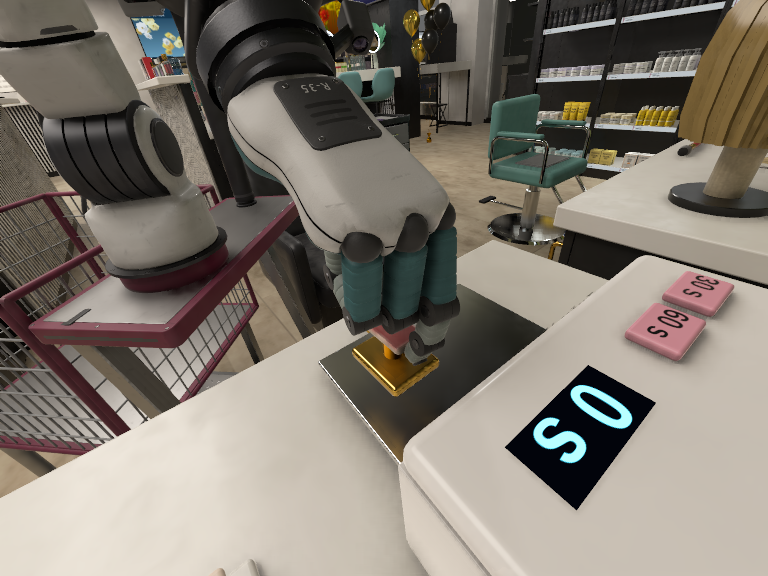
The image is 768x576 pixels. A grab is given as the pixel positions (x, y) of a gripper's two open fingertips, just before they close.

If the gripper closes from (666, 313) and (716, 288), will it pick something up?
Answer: No

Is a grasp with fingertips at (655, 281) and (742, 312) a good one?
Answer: Yes

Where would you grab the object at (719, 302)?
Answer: [[647, 279], [753, 314]]

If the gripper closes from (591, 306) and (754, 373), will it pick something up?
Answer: Yes

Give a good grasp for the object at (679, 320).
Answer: [[612, 311], [726, 359]]

